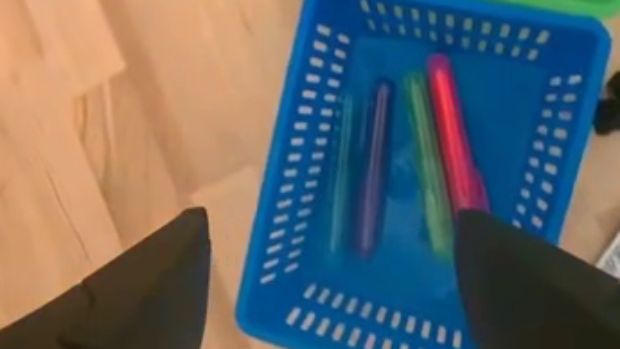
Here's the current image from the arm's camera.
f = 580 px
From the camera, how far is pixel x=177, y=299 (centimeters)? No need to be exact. 8cm.
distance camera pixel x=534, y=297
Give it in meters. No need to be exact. 0.08m.
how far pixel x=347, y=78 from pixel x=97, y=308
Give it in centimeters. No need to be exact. 23cm.
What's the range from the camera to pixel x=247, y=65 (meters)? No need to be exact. 0.30m.
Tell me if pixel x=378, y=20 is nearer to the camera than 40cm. Yes.
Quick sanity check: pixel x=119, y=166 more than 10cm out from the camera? Yes.
